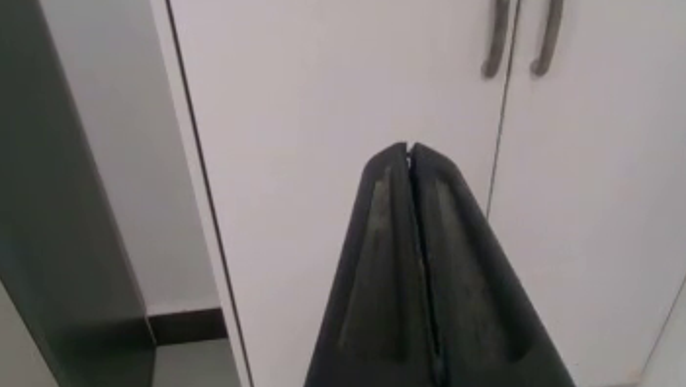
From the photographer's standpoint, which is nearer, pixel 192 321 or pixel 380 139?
pixel 380 139

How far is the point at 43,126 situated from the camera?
2.110ft

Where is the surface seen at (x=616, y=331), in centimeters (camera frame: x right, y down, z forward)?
(32.2, 16.2, 74.0)

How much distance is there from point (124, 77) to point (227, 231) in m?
0.272

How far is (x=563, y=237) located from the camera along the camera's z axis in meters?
0.614

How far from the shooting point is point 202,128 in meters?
0.483

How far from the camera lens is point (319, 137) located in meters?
0.497

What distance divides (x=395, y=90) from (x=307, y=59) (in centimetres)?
7.1

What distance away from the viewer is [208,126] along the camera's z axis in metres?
0.481

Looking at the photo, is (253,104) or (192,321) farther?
(192,321)

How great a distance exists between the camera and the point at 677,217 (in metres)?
0.621

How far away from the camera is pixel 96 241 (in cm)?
77.1

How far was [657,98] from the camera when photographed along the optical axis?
51.8 cm

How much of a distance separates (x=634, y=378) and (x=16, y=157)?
76.5 centimetres

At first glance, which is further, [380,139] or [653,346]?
[653,346]

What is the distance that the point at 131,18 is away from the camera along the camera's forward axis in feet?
2.215

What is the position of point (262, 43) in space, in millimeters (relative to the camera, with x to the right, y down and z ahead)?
(-55, -104, 443)

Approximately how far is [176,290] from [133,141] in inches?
10.47

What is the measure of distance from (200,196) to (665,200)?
0.431m

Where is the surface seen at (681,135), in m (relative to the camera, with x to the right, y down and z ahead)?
(0.296, -0.051, 0.548)

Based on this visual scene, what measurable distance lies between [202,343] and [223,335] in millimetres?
36
